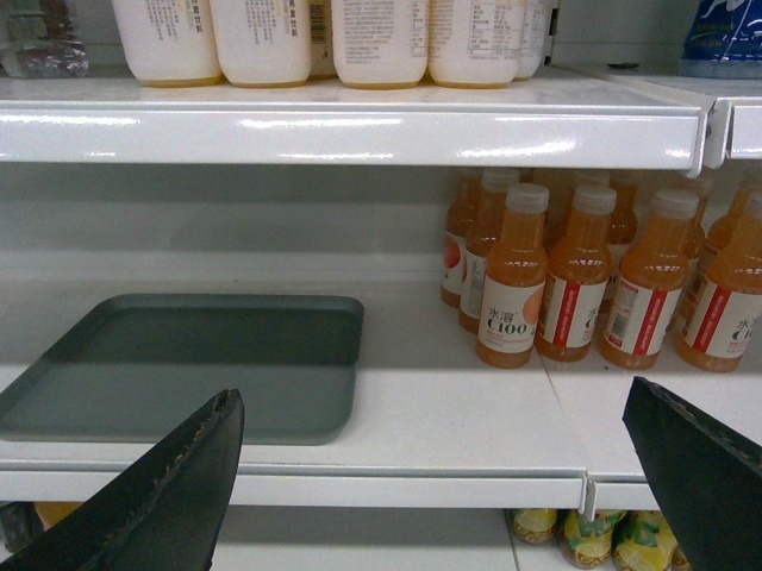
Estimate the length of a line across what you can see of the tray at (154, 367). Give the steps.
Actual size: about 34.9 cm
Edge pixels: (31, 366), (355, 370)
Apparent size = sqrt((355 - 31)^2 + (370 - 366)^2) = 324 px
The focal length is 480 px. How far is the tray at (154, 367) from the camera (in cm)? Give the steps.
Depth = focal length * actual size / apparent size = 480 * 34.9 / 324 = 51.7 cm
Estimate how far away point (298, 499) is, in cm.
40.0
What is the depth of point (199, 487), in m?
0.081
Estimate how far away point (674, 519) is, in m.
0.087
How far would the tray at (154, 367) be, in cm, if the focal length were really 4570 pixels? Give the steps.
Depth = focal length * actual size / apparent size = 4570 * 34.9 / 324 = 492.3 cm
